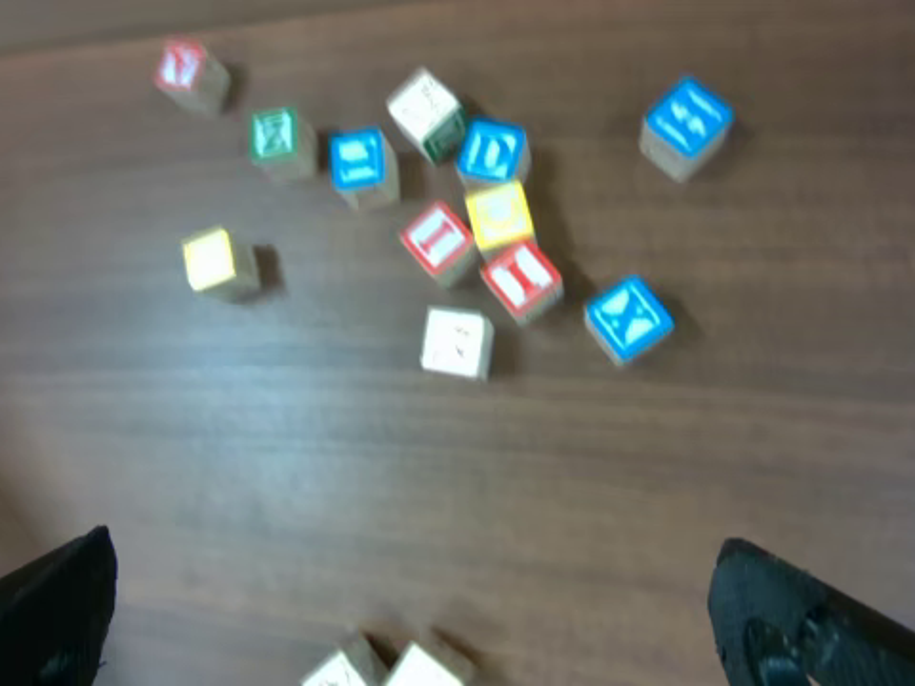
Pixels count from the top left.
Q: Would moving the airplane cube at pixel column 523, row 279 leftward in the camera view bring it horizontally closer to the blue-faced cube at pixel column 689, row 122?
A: no
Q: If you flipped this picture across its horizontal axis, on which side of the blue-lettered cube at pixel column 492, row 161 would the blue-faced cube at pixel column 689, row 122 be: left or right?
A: right
